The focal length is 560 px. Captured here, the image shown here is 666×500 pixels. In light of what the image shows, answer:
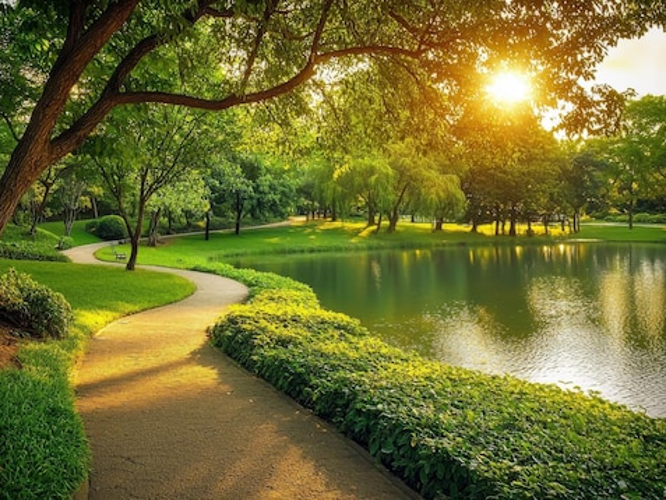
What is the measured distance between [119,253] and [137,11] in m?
20.8

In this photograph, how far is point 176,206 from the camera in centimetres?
3424

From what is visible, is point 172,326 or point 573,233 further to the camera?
point 573,233

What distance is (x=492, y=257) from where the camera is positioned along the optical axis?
122 feet

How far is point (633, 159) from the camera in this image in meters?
57.8

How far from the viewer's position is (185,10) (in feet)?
27.1

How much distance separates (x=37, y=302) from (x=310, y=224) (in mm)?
51662

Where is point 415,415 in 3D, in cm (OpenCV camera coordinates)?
(80, 161, 546)

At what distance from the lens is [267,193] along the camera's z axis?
151ft

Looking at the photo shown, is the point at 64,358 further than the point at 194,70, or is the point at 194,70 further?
the point at 194,70

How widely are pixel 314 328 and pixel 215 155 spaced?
13627 mm

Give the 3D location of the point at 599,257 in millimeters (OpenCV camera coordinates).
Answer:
(17219, 500, 36598)

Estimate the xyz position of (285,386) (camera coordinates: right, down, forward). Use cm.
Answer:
(-62, 178, 726)

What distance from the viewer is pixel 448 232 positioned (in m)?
56.9

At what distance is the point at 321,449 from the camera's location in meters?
5.51

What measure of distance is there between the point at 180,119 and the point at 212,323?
33.3 ft

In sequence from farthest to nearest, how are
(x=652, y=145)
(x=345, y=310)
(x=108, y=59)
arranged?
1. (x=652, y=145)
2. (x=345, y=310)
3. (x=108, y=59)

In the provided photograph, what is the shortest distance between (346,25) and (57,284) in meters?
11.4

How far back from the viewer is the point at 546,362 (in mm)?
12247

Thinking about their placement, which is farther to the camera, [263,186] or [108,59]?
[263,186]

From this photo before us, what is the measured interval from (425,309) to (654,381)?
321 inches

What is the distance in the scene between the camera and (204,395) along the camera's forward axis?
23.2ft

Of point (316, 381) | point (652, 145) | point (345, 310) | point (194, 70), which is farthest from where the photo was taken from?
point (652, 145)
